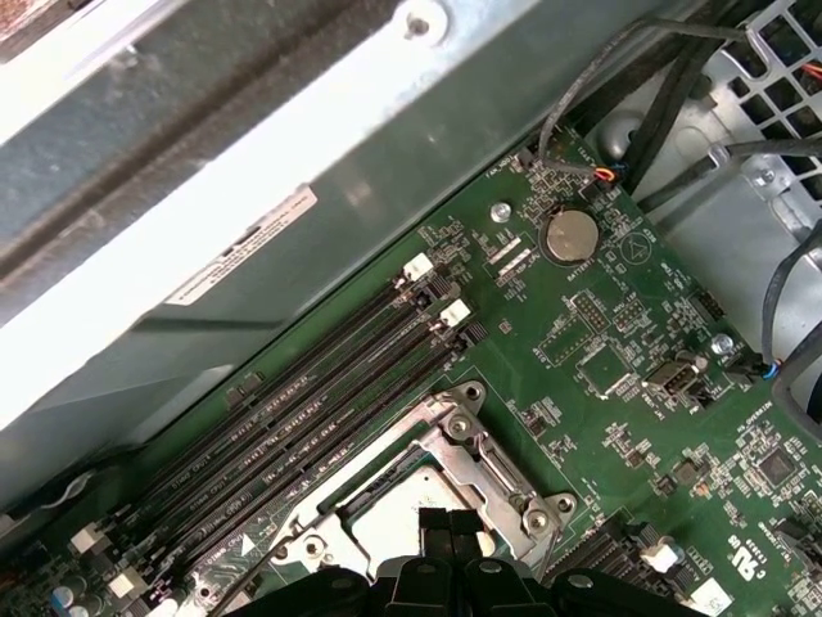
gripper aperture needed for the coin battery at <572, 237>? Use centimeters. roughly 2.0 cm
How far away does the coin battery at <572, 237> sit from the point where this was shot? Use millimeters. It's roughly 190 mm from the lens.
